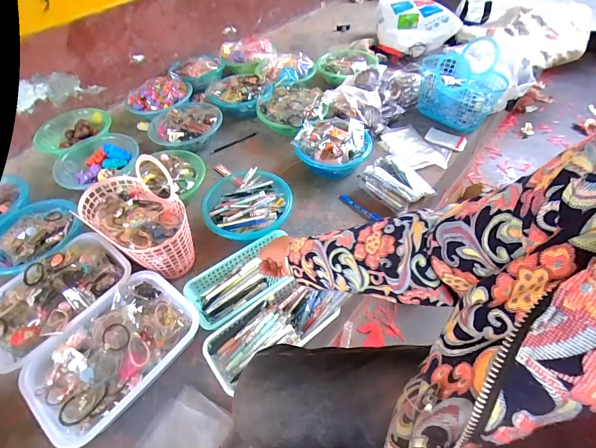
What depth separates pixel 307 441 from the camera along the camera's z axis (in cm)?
37.8

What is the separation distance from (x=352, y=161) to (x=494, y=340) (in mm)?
753

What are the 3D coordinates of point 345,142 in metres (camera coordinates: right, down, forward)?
(0.140, -0.238, 0.949)

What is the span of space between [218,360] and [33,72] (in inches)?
47.37

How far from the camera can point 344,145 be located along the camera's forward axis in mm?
938

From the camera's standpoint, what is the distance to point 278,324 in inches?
25.05

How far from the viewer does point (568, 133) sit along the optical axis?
1.35 m

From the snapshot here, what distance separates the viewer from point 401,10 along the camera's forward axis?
154.0 cm

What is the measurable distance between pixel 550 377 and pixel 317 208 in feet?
2.53

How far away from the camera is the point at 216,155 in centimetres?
109.4

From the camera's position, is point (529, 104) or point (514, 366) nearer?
point (514, 366)

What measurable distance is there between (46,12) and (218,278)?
42.47 inches

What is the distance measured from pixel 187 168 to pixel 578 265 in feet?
3.05

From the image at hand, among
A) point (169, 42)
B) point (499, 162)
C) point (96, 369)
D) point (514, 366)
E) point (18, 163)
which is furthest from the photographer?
point (169, 42)

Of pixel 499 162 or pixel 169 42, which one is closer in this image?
pixel 499 162

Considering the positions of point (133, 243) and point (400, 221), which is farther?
point (133, 243)

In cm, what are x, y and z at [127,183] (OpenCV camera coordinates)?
(-41.1, -9.7, 78.2)

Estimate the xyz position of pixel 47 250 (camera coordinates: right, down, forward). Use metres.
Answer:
(-0.579, 0.062, 0.747)

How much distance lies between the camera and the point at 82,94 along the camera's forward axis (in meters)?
1.22

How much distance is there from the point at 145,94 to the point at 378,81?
0.84m

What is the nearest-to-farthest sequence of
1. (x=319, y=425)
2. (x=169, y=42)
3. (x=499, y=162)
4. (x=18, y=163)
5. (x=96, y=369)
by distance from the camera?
(x=319, y=425) → (x=96, y=369) → (x=18, y=163) → (x=499, y=162) → (x=169, y=42)

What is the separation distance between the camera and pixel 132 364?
0.59 meters

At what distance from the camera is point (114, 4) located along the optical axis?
1.18 metres
